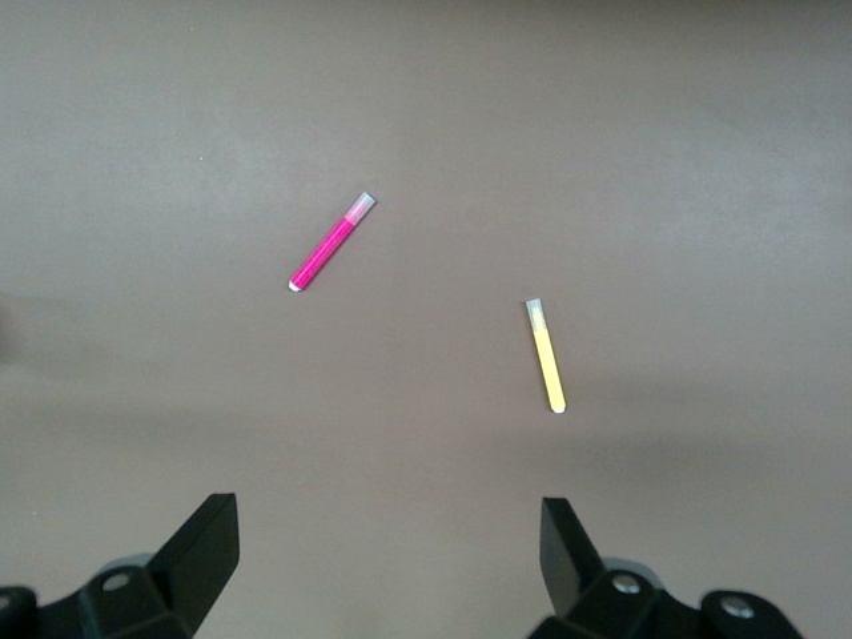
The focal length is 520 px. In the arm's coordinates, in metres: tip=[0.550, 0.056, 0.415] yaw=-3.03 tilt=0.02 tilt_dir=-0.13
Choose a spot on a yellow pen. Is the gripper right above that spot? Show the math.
Yellow pen: at (534, 305)
Spot straight below the gripper: (425, 333)
Offset right in the picture ~ 0.122 m
Offset up in the picture ~ 0.031 m
Picture right, in the arm's axes = (cos(yaw), sin(yaw)) = (cos(-3.03), sin(-3.03)) = (-0.994, -0.111)
Picture up, in the arm's axes = (-sin(yaw), cos(yaw)) = (0.111, -0.994)
Move = offset right * picture right + offset up * picture up = 0.122 * (-0.994, -0.111) + 0.031 * (0.111, -0.994) = (-0.118, -0.044) m
New position = tip + move = (0.550, 0.056) + (-0.118, -0.044) = (0.432, 0.012) m
Length of the move = sqrt((-0.118)**2 + (-0.044)**2) = 0.126 m
Lined up (within 0.02 m)? 0.126 >= 0.02, so no
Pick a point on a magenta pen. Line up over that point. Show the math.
Magenta pen: at (344, 226)
Spot straight below the gripper: (425, 333)
Offset right in the picture ~ -0.086 m
Offset up in the picture ~ 0.119 m
Picture right, in the arm's axes = (cos(yaw), sin(yaw)) = (cos(-3.03), sin(-3.03)) = (-0.994, -0.111)
Picture up, in the arm's axes = (-sin(yaw), cos(yaw)) = (0.111, -0.994)
Move = offset right * picture right + offset up * picture up = -0.086 * (-0.994, -0.111) + 0.119 * (0.111, -0.994) = (0.099, -0.109) m
New position = tip + move = (0.550, 0.056) + (0.099, -0.109) = (0.649, -0.053) m
Length of the move = sqrt(0.099**2 + (-0.109)**2) = 0.147 m
Lined up before the move (within 0.02 m)? 0.147 >= 0.02, so no
